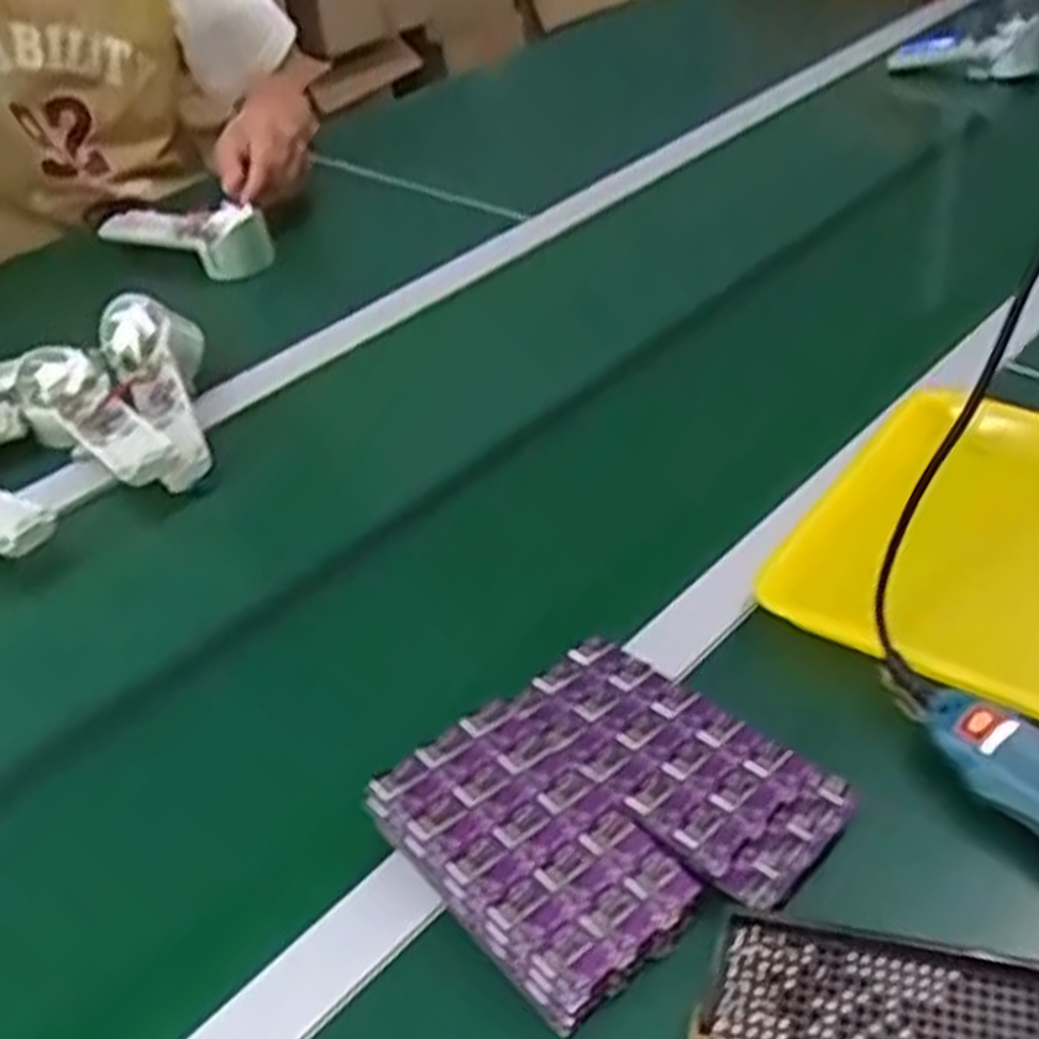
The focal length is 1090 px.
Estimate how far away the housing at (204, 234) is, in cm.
103.0
